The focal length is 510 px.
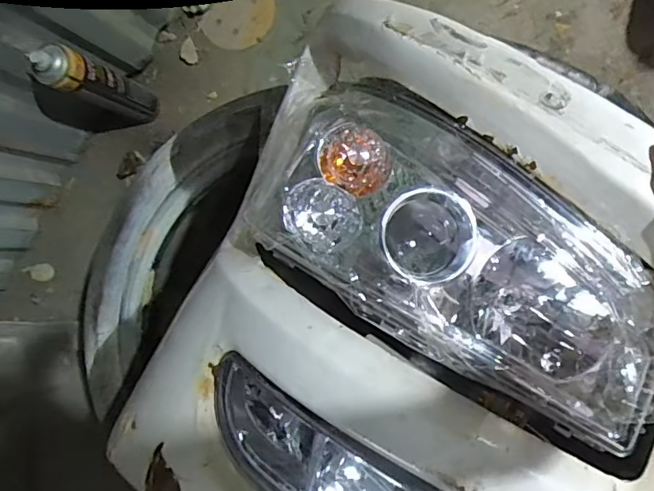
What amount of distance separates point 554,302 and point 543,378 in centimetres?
6.5

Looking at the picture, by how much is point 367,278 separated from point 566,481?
23.6 centimetres

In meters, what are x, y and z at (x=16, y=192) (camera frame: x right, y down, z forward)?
(-0.559, -0.096, 0.965)

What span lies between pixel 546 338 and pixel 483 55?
246 mm

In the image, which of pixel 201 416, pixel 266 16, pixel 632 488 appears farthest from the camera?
pixel 266 16

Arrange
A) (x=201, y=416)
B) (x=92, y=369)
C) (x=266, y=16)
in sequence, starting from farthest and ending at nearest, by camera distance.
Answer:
1. (x=266, y=16)
2. (x=92, y=369)
3. (x=201, y=416)

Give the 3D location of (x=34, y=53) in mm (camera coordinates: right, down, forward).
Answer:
(-408, -269, 747)

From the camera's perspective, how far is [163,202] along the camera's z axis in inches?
29.39

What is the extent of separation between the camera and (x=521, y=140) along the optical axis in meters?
0.428

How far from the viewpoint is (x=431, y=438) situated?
1.355 feet

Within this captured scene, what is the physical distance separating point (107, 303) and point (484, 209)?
549 mm

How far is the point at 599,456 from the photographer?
1.337 feet

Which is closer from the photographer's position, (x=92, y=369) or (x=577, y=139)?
(x=577, y=139)

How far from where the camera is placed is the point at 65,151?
100.3 centimetres

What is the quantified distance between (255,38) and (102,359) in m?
0.610

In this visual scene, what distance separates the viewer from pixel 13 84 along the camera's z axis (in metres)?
0.831

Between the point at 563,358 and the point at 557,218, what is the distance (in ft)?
0.397

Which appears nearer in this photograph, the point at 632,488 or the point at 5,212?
the point at 632,488

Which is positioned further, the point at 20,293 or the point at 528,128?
the point at 20,293

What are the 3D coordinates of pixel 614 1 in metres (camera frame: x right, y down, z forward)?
(0.483, -0.410, 0.820)

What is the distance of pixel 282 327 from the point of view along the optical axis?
17.89 inches

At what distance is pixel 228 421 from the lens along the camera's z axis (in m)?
0.509

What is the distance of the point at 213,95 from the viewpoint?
98.7cm
